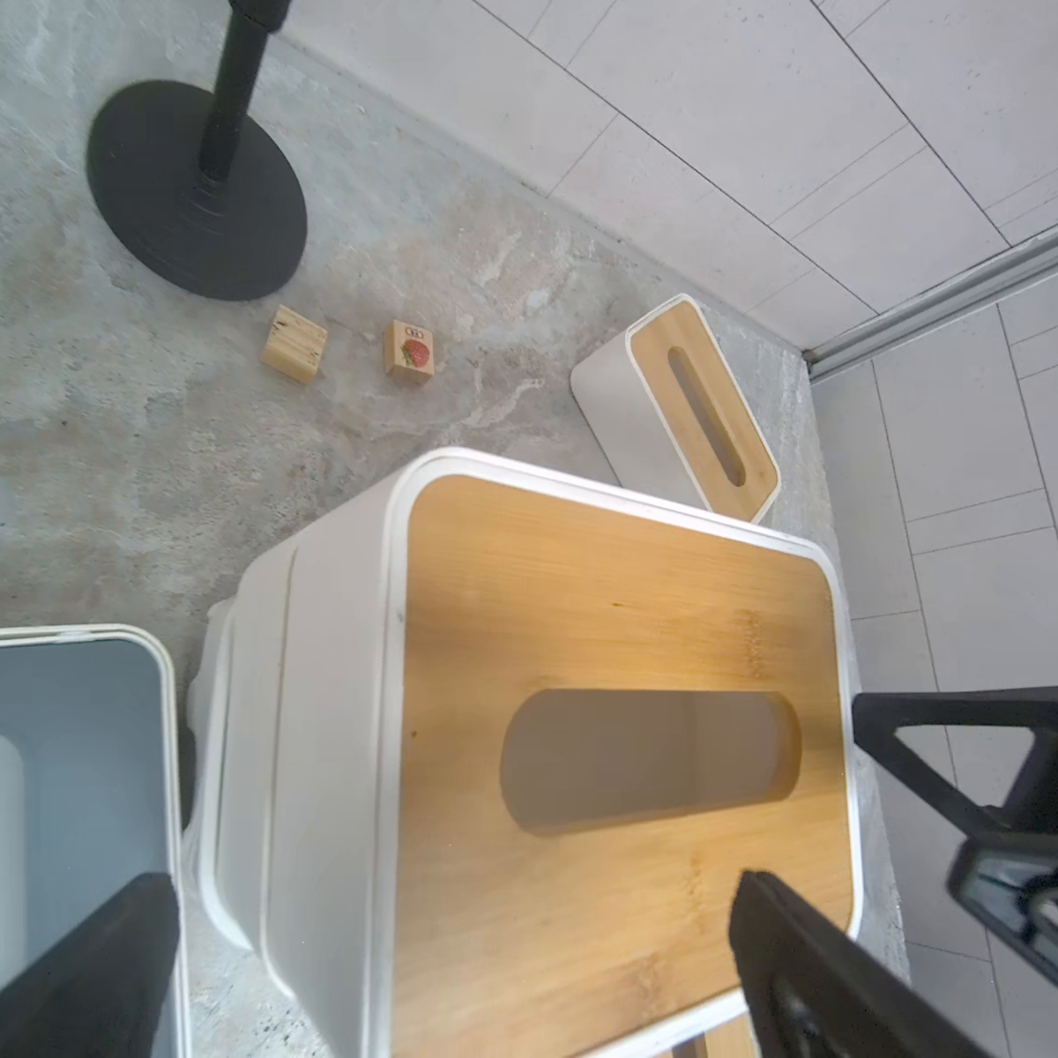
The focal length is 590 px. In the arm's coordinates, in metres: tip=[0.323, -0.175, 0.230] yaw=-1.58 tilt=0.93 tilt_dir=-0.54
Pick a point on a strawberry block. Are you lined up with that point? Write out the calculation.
Strawberry block: pixel (409, 346)
Spot straight below the gripper: (420, 878)
Gap right in the picture ≈ 0.094 m
Gap up in the picture ≈ 0.246 m
Picture right, in the arm's axes = (cos(yaw), sin(yaw)) = (cos(-1.58), sin(-1.58)) = (-0.009, -1.000)
Picture up, in the arm's axes = (-sin(yaw), cos(yaw)) = (1.000, -0.009)
Move = gap right × picture right + gap up × picture up = 0.094 × (-0.009, -1.000) + 0.246 × (1.000, -0.009) = (0.245, -0.096) m
Goal = tip + move = (0.323, -0.175) + (0.245, -0.096) = (0.568, -0.271) m
Length of the move = √(0.245² + (-0.096)²) = 0.263 m
Lined up (within 0.02 m)? 0.263 ≥ 0.02, so no
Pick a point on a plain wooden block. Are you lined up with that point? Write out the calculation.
Plain wooden block: pixel (293, 342)
Spot straight below the gripper: (420, 878)
Gap right in the picture ≈ 0.022 m (measured in the arm's xy plane; from this camera angle, the point appears left of the landing spot)
Gap up in the picture ≈ 0.221 m
Picture right, in the arm's axes = (cos(yaw), sin(yaw)) = (cos(-1.58), sin(-1.58)) = (-0.009, -1.000)
Picture up, in the arm's axes = (-sin(yaw), cos(yaw)) = (1.000, -0.009)
Move = gap right × picture right + gap up × picture up = 0.022 × (-0.009, -1.000) + 0.221 × (1.000, -0.009) = (0.221, -0.024) m
Goal = tip + move = (0.323, -0.175) + (0.221, -0.024) = (0.544, -0.199) m
Length of the move = √(0.221² + (-0.024)²) = 0.222 m
Lined up (within 0.02 m)? 0.222 ≥ 0.02, so no
